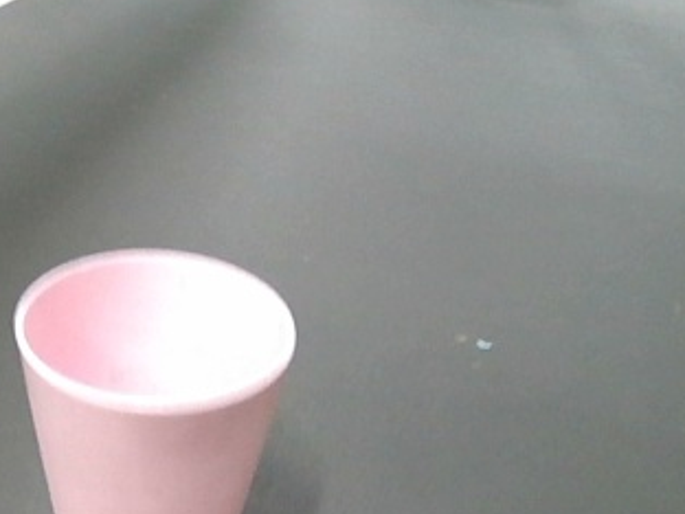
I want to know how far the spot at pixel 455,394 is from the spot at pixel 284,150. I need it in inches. 10.4 inches
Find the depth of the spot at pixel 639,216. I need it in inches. 22.4 inches
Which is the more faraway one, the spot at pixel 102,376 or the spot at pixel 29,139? The spot at pixel 29,139
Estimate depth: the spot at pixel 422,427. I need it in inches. 13.4 inches
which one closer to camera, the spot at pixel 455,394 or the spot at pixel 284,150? The spot at pixel 455,394
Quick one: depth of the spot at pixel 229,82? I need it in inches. 27.1 inches
